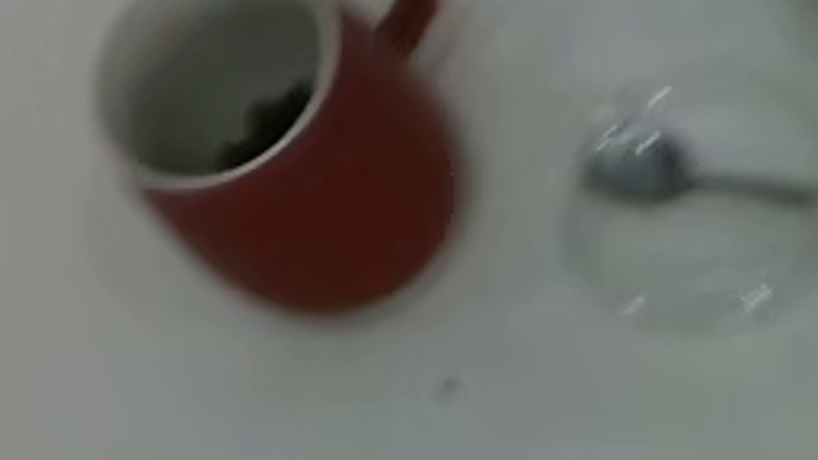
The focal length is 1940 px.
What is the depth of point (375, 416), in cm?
59.1
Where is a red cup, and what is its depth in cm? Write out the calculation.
Pixel: (324, 222)
Opposite edges: (141, 194), (417, 75)
Span in the image = √((417 - 141)² + (194 - 75)²) = 301 px
Physical span ≈ 9.1 cm
Distance = focal length · physical span / span in the image = 1940 · 9.1 / 301 = 58.7 cm
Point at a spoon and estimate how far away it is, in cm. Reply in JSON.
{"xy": [637, 161], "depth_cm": 59.0}
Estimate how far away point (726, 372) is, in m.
0.561
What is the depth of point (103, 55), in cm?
55.6
